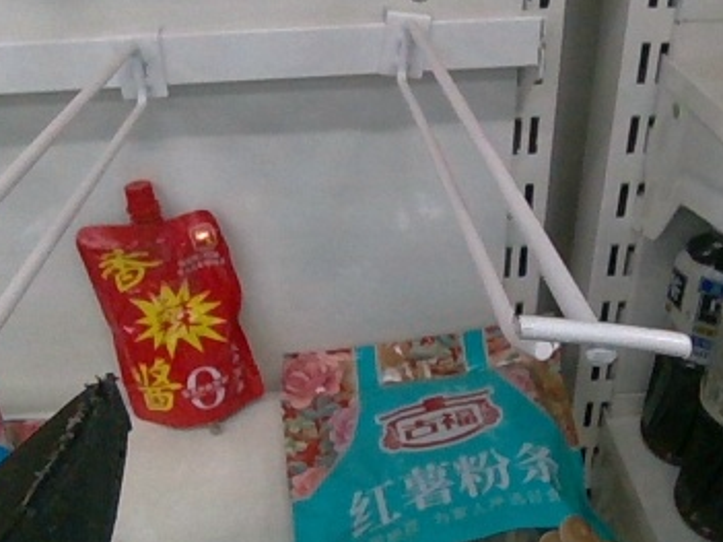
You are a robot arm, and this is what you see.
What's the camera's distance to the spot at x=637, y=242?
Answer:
56.9 centimetres
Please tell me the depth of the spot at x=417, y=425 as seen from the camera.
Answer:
51.8 centimetres
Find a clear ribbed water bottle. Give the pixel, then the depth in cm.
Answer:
not in the image
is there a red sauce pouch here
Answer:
yes
